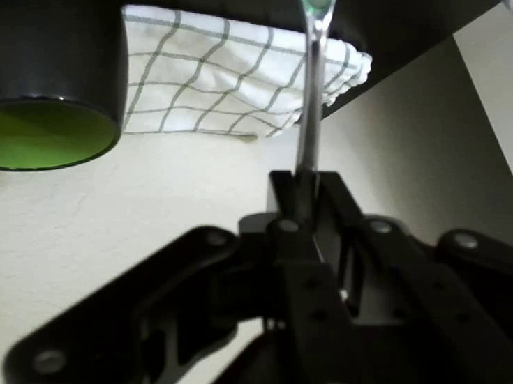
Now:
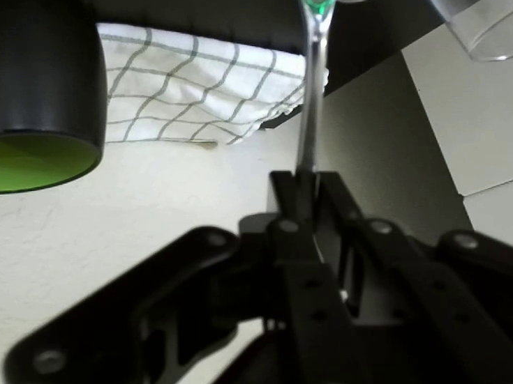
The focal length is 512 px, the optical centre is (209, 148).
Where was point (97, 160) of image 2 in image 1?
[116, 137]
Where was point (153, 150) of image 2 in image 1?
[190, 141]
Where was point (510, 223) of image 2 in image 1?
out of view
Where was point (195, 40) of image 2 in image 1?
[226, 23]
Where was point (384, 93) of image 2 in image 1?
[436, 85]
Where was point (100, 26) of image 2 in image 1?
[127, 8]
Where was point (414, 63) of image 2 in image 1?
[469, 51]
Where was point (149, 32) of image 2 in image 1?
[177, 14]
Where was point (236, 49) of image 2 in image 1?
[270, 32]
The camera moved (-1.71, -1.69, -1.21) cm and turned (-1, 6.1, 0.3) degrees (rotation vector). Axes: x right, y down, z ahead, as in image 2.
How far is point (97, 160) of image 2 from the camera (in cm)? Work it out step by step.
In image 1: (116, 137)
Lens distortion: small
Corrected for the turn = (116, 137) rotated by (1, -6.1, -0.3) degrees = (58, 128)
Shift in x = 58 - 97 = -39 px
Pixels from centre = 58 - 209 = -151 px
Depth = (focal length × move right - pixels from centre × move ahead) / shift = (512 × (-1.71) - (-151) × (-1.21)) / (-39) = (-875.52 - 182.71) / (-39) = -1058.23 / (-39) = 27.1 cm
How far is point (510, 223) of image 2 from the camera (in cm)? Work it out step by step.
In image 1: out of view, so can't triangulate
Depth ≈ 52.5 cm
